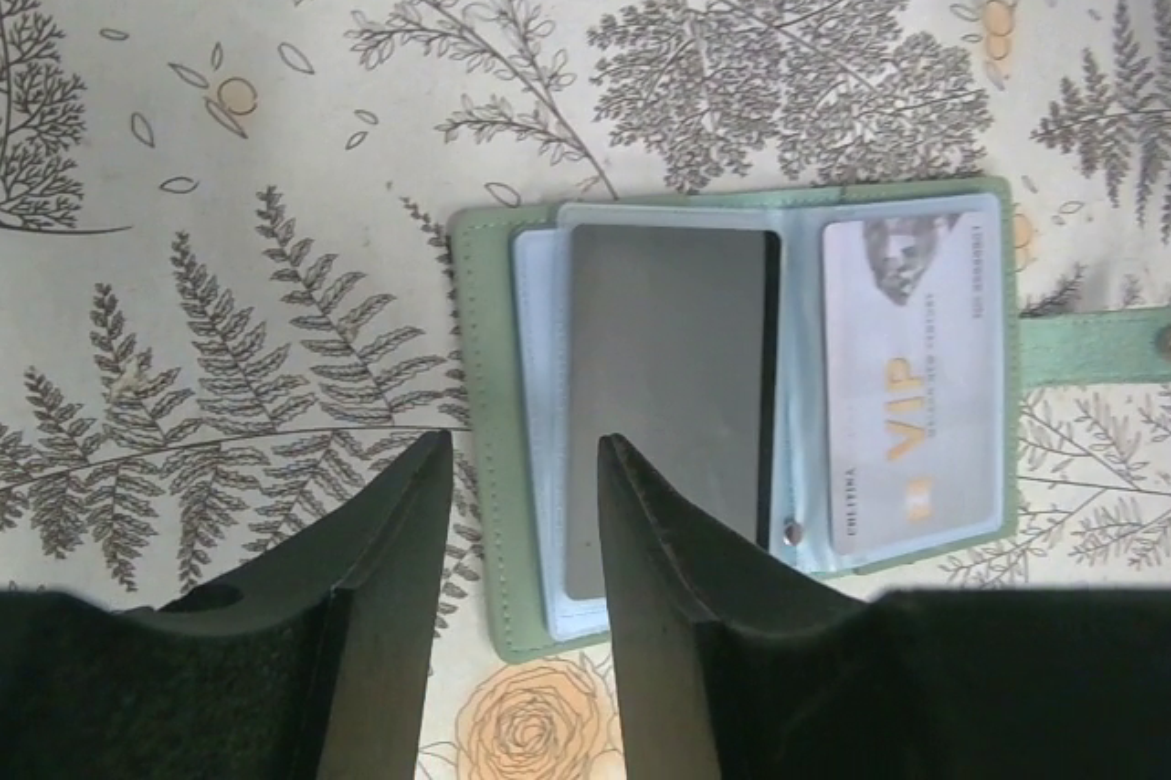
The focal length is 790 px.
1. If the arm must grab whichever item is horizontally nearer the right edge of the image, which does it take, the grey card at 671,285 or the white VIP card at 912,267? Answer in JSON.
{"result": "the white VIP card"}
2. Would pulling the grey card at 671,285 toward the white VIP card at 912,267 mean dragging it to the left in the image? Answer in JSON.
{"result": "no"}
